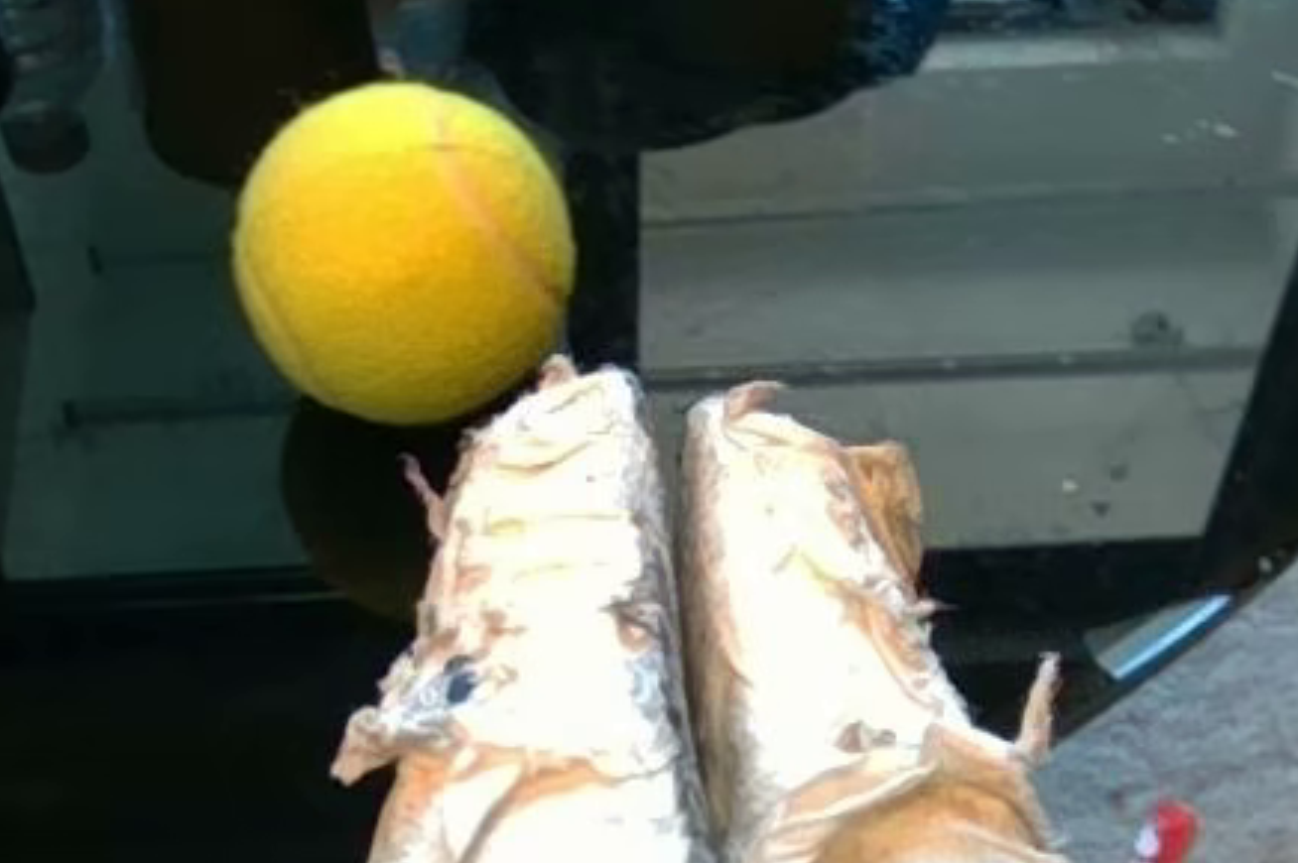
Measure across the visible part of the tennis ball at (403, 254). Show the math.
Real size ≈ 6.7 cm
Edges: (282, 377), (528, 130)
Apparent size = sqrt((528 - 282)^2 + (377 - 130)^2) = 349 px
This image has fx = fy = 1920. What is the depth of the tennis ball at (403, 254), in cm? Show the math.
Depth = focal length * real size / apparent size = 1920 * 6.7 / 349 = 36.9 cm
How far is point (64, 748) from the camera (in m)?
0.351
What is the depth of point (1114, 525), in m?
0.375
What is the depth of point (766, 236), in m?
0.433
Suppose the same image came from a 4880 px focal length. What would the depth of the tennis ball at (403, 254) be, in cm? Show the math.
Depth = focal length * real size / apparent size = 4880 * 6.7 / 349 = 93.7 cm
